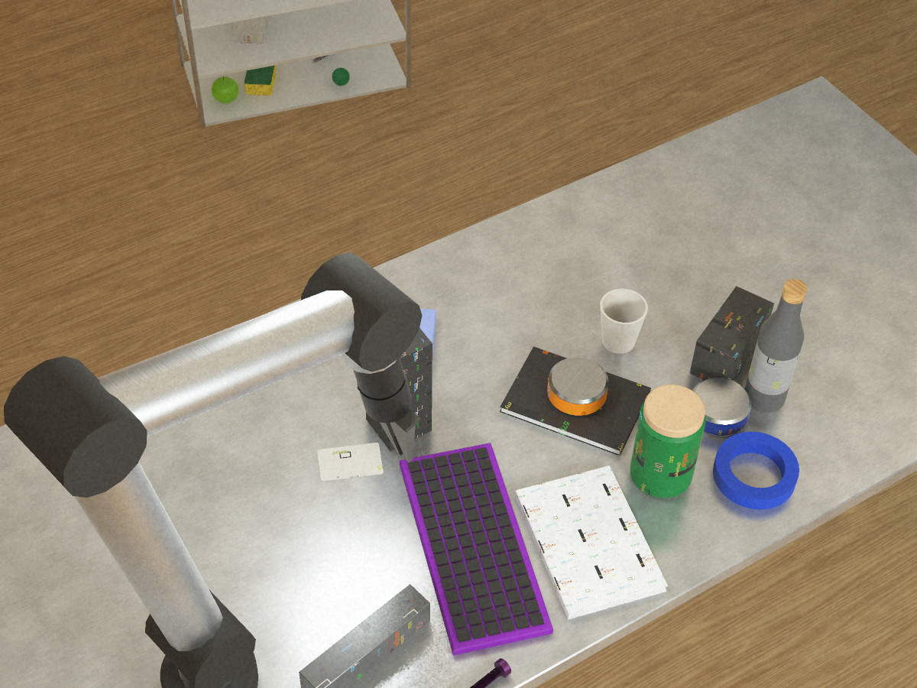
Q1. Depth reading at the box seen at (730, 336)? No need to be exact. Spell it out.
A1. two hundred nine centimetres

Q2. Depth reading at the jar seen at (668, 441)? No need to be exact. Spell it out.
A2. one hundred ninety centimetres

Q3. Depth reading at the spot at pixel (595, 432)? No need to be exact. Spell it out.
A3. two hundred five centimetres

Q4. Depth reading at the book seen at (584, 429)? No need to be exact. Spell it out.
A4. two hundred six centimetres

Q5. Depth reading at the spot at pixel (453, 474)? No need to be exact. Spell it out.
A5. two hundred centimetres

